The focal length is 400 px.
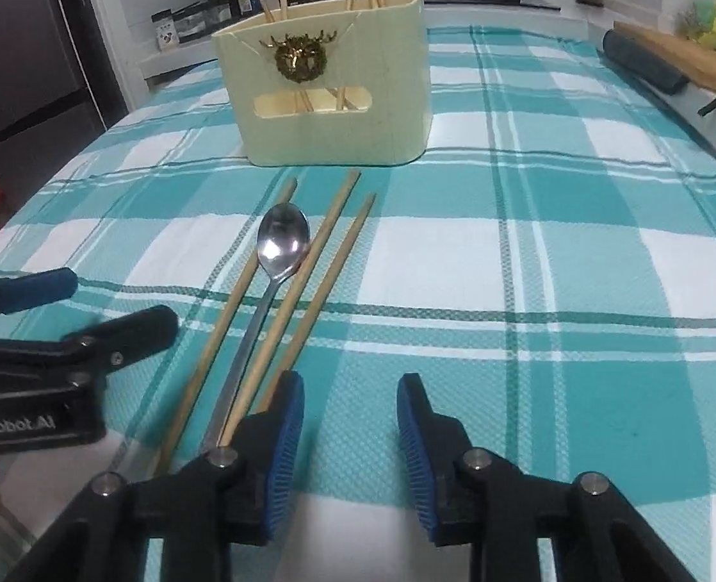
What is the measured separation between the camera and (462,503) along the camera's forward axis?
0.216ft

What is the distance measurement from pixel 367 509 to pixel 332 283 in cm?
11.9

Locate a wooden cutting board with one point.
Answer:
(706, 65)

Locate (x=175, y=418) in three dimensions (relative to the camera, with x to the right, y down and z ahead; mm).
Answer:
(-85, 61, 165)

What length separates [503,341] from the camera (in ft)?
0.568

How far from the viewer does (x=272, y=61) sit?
0.244 metres

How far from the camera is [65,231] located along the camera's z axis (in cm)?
31.3

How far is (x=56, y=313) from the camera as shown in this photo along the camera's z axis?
0.750 feet

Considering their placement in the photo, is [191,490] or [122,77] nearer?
[191,490]

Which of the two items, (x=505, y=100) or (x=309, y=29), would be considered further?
(x=505, y=100)

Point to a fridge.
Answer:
(3, 27)

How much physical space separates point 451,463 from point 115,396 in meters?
0.179

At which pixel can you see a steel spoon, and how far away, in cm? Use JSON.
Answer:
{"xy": [282, 234], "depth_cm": 21.9}

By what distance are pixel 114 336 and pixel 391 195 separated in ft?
0.661

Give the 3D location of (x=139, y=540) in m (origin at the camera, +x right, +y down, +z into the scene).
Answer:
(-0.044, 0.051, 0.059)

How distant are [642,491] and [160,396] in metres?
0.222

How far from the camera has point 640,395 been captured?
0.139 m

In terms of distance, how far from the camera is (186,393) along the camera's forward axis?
0.174m

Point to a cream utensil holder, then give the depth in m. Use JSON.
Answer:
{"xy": [329, 116], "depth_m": 0.271}

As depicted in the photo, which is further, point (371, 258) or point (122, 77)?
point (122, 77)

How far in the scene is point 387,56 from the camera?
229 mm
